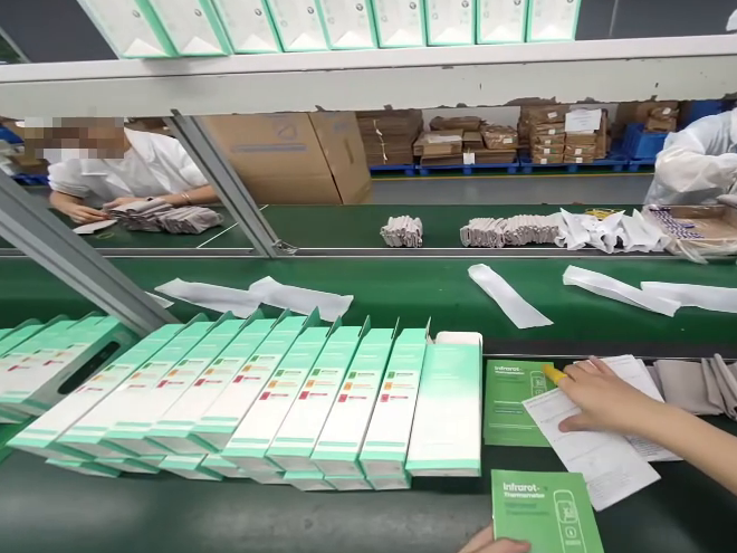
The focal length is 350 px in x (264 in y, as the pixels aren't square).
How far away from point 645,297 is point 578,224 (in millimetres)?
304

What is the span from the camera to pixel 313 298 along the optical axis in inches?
29.46

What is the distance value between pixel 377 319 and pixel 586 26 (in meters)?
4.075

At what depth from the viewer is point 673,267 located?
608 mm

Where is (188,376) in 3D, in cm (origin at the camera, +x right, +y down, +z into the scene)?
(-19.6, 15.3, 49.1)

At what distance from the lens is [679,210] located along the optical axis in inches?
29.78

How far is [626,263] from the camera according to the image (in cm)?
65.7

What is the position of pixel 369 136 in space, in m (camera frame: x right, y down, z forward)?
(0.019, -1.625, 3.143)

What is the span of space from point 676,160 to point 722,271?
1.382 ft

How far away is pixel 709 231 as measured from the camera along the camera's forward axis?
68.9cm

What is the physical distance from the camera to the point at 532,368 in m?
0.487

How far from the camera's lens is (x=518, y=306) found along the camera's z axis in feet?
1.889

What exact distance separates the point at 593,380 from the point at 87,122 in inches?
54.27

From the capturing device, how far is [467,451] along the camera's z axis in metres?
0.318

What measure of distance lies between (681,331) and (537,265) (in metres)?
0.317

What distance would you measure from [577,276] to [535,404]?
341 mm

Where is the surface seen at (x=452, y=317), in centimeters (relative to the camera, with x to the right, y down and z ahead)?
(15.9, 10.5, 65.3)

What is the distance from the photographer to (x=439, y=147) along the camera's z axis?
117.87 inches
